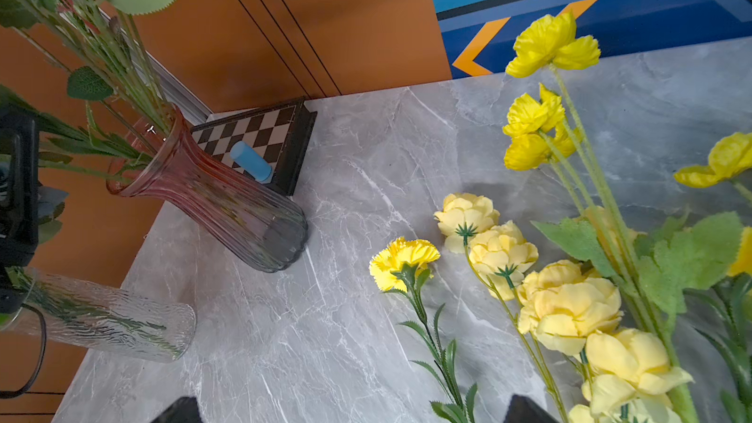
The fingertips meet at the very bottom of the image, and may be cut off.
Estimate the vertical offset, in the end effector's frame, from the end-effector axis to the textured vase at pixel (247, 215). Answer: Down 2.3 in.
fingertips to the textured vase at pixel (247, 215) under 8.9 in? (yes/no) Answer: No.
